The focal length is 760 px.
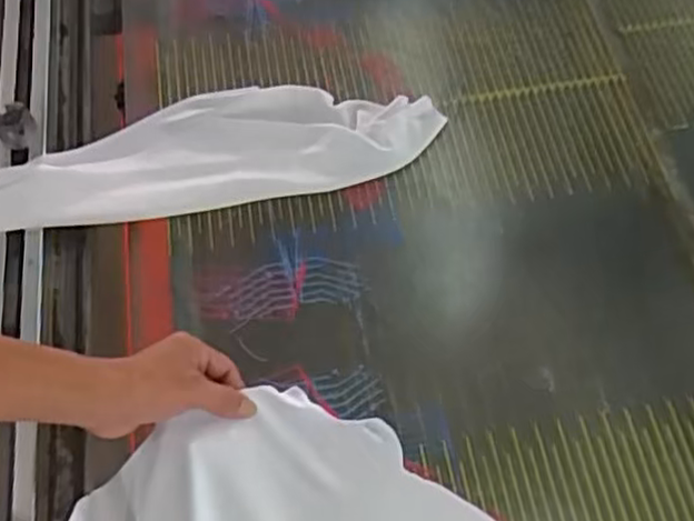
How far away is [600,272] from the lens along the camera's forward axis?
0.711 metres

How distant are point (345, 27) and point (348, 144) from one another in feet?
0.683

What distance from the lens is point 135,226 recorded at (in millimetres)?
731

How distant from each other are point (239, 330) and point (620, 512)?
356 mm

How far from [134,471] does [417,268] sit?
30.6 cm

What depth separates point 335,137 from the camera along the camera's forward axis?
0.771 m

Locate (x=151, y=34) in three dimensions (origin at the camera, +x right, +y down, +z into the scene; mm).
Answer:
(-232, -268, 902)

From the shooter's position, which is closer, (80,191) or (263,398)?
(263,398)

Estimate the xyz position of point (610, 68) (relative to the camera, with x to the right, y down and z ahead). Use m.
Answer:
(0.298, -0.218, 0.854)

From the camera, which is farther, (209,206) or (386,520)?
(209,206)

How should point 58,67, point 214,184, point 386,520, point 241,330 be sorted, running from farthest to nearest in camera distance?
point 58,67 → point 214,184 → point 241,330 → point 386,520

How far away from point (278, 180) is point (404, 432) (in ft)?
0.915

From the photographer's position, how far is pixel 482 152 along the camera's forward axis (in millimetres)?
796

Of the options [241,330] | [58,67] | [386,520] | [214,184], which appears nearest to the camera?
[386,520]

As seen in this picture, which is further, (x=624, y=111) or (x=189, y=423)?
(x=624, y=111)

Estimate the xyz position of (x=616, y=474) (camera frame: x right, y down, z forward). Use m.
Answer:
(0.223, 0.177, 0.623)

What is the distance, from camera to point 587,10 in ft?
2.934

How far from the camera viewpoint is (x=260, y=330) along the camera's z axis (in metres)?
0.685

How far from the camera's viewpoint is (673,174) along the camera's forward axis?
75.7 centimetres

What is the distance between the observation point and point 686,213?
74.4cm

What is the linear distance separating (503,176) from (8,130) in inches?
19.31

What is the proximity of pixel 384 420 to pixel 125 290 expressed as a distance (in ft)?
0.923

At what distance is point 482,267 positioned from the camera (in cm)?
71.3
